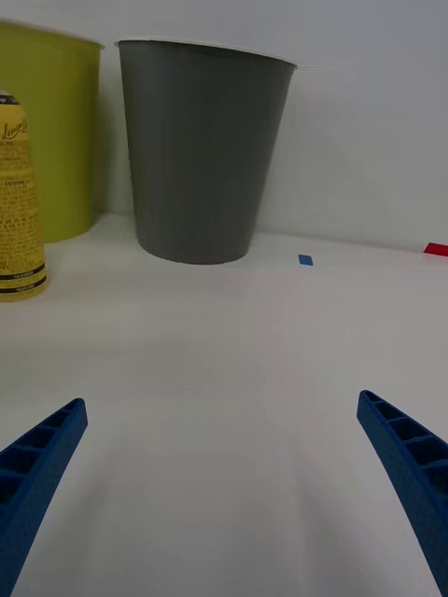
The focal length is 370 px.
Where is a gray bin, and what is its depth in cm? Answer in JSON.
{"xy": [200, 154], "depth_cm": 38.9}
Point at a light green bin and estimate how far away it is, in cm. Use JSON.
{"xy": [51, 131], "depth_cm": 40.7}
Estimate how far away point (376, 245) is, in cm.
61.7
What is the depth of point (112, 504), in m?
0.184
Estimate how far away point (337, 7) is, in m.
0.465
